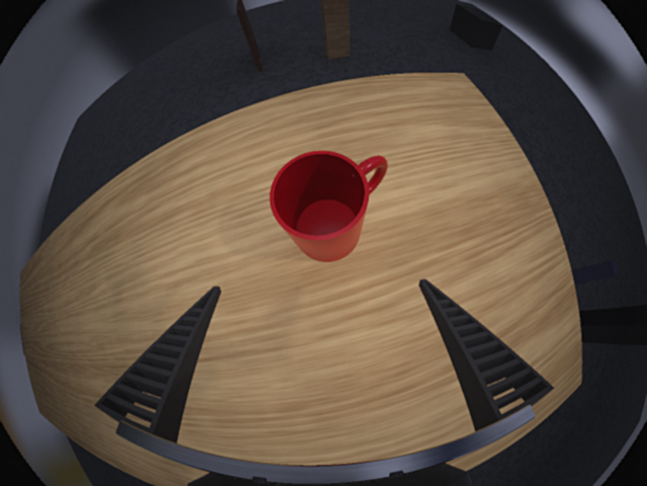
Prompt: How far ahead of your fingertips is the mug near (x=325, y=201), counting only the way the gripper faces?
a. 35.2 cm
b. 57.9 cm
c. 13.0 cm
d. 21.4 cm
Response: c

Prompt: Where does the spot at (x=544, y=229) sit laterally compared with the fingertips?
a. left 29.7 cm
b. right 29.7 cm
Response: b

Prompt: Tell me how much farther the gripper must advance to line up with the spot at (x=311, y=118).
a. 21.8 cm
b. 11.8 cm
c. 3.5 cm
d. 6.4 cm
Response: a

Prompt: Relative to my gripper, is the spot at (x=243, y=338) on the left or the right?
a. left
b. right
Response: a

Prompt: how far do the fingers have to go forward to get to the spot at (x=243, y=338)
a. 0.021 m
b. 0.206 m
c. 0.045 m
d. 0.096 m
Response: c

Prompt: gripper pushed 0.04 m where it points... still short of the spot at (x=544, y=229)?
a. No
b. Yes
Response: b

